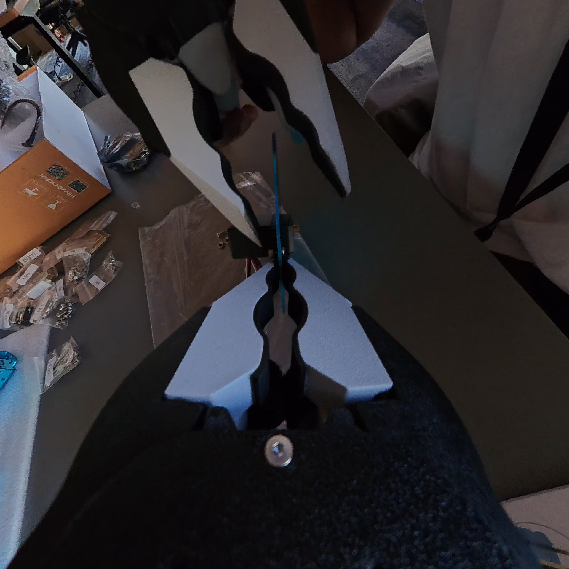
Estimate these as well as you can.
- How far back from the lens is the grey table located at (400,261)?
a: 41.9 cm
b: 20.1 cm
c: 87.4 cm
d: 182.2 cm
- b
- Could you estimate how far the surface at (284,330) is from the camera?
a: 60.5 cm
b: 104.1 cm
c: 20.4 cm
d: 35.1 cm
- c
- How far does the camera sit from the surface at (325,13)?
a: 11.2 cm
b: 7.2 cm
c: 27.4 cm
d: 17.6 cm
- c
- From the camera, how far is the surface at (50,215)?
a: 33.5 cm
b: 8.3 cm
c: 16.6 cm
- a
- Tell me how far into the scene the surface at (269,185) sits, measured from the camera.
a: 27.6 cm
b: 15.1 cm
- a
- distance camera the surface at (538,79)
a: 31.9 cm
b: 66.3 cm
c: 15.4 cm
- c
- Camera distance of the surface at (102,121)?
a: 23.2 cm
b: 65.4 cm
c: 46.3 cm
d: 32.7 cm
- c
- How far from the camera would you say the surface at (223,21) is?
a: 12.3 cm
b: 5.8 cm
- a
